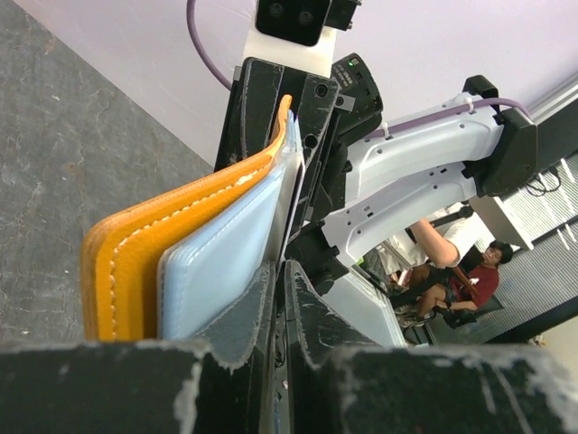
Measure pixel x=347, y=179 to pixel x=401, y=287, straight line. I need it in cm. 351
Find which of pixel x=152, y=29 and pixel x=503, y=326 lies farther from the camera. pixel x=503, y=326
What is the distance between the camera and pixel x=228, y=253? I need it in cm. 10
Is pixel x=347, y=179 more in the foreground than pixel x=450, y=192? Yep
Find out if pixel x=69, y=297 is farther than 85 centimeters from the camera Nope
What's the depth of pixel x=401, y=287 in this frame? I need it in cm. 368
